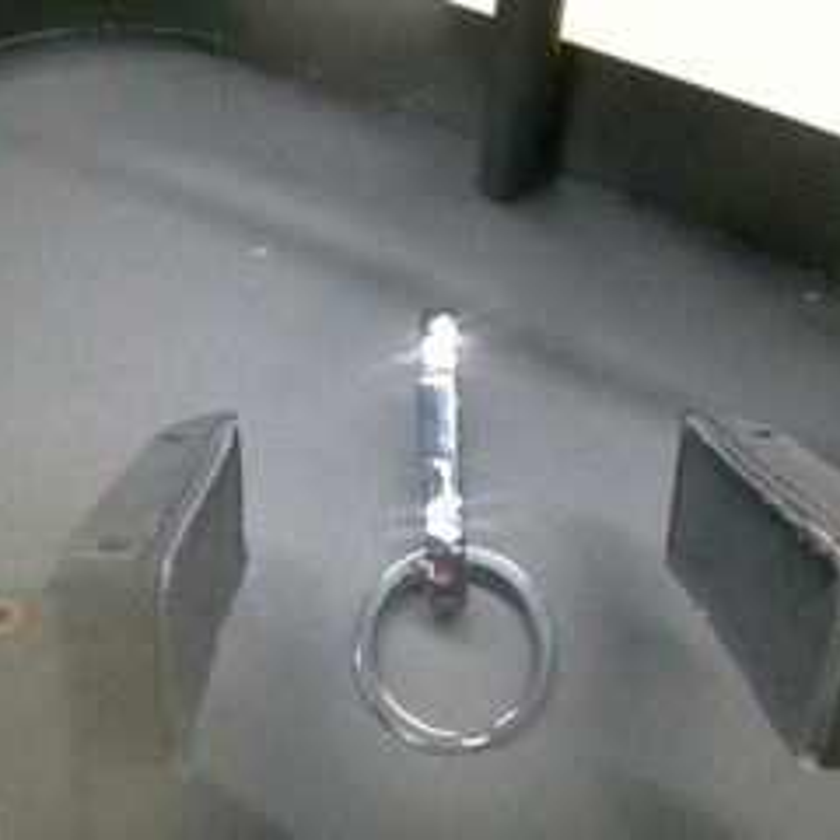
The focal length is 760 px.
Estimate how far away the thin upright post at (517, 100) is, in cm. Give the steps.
Actual span ≈ 1.3 cm
Edge pixels: (483, 96), (552, 104)
Span in pixels = √((552 − 483)² + (104 − 96)²) = 69 px
Depth = focal length × actual span / span in pixels = 760 × 1.3 / 69 = 14.3 cm
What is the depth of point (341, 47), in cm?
16.6
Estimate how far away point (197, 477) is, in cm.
8.2
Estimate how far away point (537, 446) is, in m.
0.134
